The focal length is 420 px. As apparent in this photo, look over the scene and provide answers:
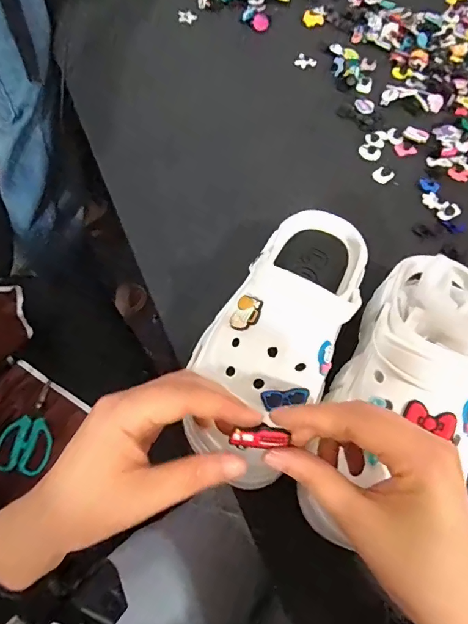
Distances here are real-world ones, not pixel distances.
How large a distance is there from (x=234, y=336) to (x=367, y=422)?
13.7cm

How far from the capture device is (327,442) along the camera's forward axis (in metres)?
0.24

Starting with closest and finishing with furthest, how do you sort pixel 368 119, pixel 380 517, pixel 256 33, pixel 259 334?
pixel 380 517
pixel 259 334
pixel 368 119
pixel 256 33

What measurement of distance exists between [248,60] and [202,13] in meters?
0.14

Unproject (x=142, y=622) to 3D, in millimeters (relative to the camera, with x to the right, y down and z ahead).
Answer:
(-97, 329, 443)

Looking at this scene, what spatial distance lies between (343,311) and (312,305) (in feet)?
0.08

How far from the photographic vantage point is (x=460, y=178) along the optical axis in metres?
0.52

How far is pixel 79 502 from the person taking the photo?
21.6cm

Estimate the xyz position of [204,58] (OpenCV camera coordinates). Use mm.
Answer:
(-42, -368, 607)

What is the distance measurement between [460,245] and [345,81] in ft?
0.96

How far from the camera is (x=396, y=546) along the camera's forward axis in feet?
0.63

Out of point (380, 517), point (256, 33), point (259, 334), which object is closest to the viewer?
point (380, 517)

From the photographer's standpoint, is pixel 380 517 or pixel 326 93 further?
pixel 326 93

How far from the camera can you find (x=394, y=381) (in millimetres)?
289

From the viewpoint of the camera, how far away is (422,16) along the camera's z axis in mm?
668

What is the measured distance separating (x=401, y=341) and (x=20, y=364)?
0.63 m

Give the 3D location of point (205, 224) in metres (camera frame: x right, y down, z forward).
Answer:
(-0.032, -0.100, 0.476)

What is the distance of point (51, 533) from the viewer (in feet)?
0.73

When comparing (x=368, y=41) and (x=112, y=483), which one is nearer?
(x=112, y=483)

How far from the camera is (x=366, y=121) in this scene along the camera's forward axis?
561 mm

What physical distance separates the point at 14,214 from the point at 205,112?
20.27 inches

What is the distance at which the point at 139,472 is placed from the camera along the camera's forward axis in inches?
8.49

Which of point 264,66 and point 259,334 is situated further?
point 264,66
